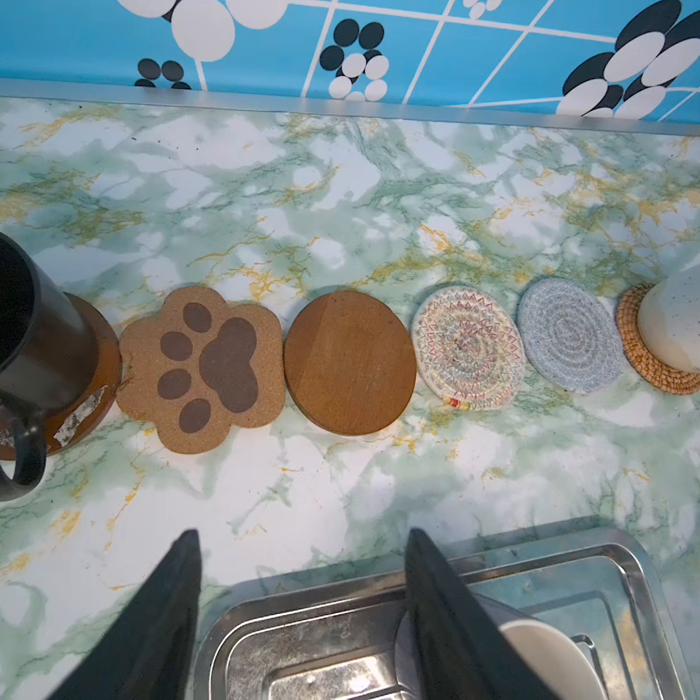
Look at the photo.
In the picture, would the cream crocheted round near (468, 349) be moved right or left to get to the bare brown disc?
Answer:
left
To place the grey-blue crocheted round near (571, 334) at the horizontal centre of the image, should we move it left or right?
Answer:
left
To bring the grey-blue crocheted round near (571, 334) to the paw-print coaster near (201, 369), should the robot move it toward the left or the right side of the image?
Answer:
left
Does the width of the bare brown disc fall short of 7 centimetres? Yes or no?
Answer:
no
